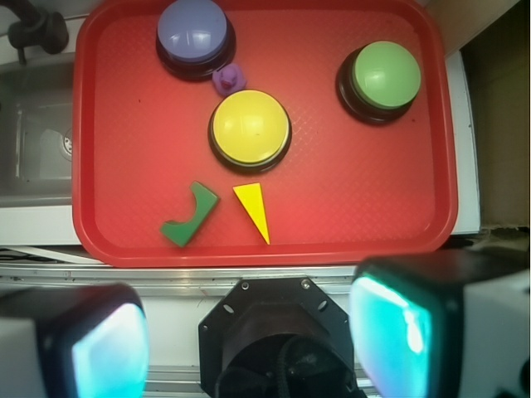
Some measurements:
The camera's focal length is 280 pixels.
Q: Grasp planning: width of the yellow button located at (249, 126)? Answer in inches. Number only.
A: 3.1
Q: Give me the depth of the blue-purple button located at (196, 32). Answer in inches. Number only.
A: 10.3
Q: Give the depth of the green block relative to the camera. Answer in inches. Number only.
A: 10.4
